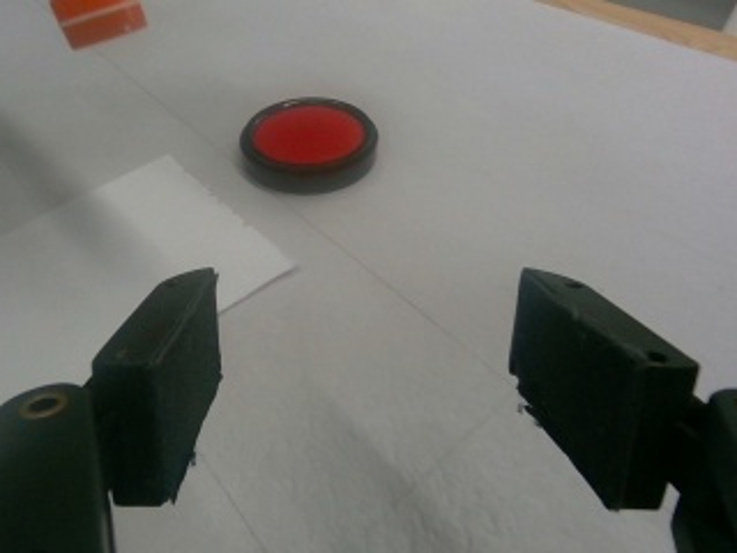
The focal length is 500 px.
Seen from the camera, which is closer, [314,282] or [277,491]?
[277,491]

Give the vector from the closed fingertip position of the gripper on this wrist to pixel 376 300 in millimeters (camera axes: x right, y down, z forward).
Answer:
(5, 1, 79)

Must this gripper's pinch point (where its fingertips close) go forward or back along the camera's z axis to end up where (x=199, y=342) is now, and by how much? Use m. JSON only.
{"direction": "back", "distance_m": 0.032}

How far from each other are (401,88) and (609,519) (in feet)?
0.81

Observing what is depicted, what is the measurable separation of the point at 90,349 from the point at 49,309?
1.14 inches

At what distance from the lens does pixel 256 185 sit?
0.781 feet

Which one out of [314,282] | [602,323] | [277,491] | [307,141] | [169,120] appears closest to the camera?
[602,323]

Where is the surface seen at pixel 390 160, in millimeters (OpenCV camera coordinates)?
(10, -59, 254)

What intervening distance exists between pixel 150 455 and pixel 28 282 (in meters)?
0.17

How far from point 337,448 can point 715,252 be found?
0.576 ft

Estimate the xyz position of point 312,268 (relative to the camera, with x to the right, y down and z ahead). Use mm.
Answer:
(-23, -3, 202)

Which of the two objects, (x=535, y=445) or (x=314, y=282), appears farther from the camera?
(x=314, y=282)

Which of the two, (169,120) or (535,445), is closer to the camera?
(535,445)

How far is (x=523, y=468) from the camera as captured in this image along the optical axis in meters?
0.15

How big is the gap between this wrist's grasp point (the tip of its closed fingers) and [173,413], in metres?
0.05

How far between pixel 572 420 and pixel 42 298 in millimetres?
192

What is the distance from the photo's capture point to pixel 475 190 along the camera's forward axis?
240 millimetres

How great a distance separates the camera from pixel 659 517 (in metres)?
0.14

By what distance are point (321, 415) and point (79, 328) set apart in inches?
3.84

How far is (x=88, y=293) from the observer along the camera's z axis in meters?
0.19

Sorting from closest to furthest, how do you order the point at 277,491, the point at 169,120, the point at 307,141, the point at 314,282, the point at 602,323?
1. the point at 602,323
2. the point at 277,491
3. the point at 314,282
4. the point at 307,141
5. the point at 169,120

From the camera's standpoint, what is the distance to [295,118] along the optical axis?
0.847ft

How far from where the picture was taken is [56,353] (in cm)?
16.9

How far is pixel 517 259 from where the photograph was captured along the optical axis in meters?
0.21

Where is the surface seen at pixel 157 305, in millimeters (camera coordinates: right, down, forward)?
(-35, 5, 79)

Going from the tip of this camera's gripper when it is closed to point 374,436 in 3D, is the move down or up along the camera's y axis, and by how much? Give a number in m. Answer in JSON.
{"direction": "down", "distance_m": 0.041}

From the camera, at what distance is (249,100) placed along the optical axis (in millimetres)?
294
